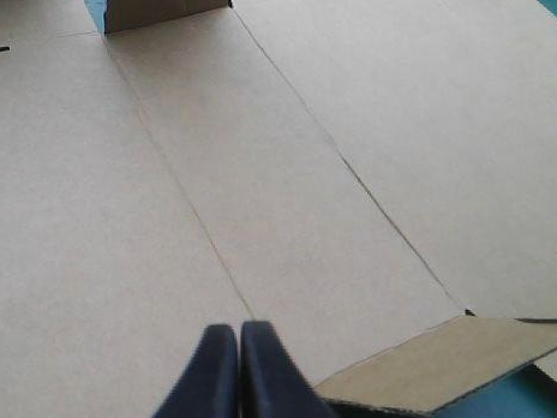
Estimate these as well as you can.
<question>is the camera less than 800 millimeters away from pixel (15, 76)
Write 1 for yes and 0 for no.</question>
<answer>1</answer>
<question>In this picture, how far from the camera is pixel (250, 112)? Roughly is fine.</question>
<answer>about 375 millimeters</answer>
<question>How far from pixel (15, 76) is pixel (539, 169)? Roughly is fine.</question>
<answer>about 332 millimeters</answer>
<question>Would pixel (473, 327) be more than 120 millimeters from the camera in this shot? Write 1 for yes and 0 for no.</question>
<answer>1</answer>
